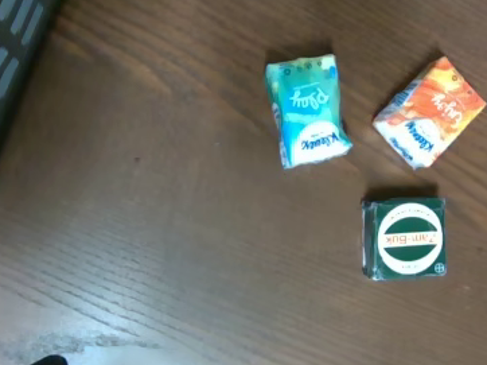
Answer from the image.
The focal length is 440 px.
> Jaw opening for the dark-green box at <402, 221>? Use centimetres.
Probably around 6.5 centimetres.
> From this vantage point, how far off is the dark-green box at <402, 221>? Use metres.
0.340 metres from the camera.
